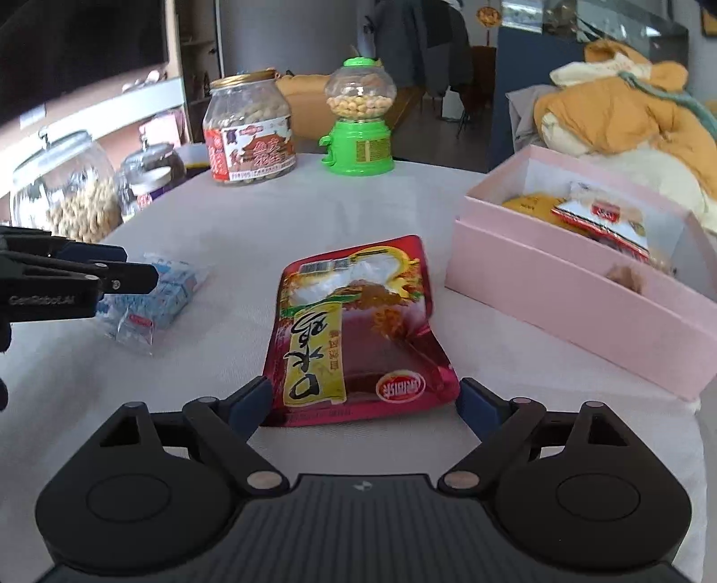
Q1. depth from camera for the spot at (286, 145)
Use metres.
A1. It's 0.382 m away.

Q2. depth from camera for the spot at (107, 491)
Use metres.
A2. It's 0.041 m away.

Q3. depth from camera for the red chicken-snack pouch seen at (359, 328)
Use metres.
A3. It's 0.169 m away.

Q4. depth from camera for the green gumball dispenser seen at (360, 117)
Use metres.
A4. It's 0.349 m away.

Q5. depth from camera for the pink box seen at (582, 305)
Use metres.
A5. It's 0.159 m away.

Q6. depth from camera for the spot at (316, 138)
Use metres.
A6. It's 1.516 m away.

